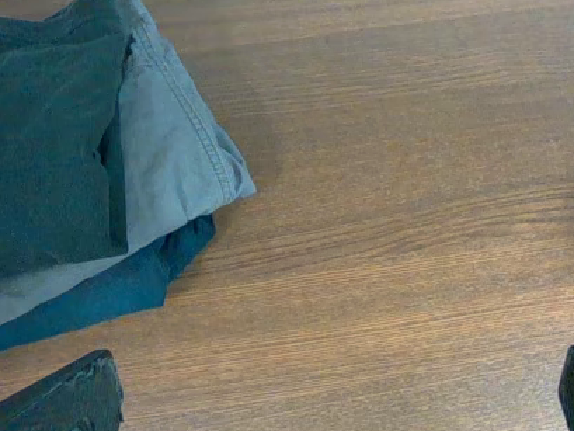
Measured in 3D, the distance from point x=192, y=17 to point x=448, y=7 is 29.9 cm.
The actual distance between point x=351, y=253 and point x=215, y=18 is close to 33.2 cm.
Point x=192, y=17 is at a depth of 54.6 cm.
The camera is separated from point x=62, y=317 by 36.5 cm.
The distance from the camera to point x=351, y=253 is 39.3 cm.
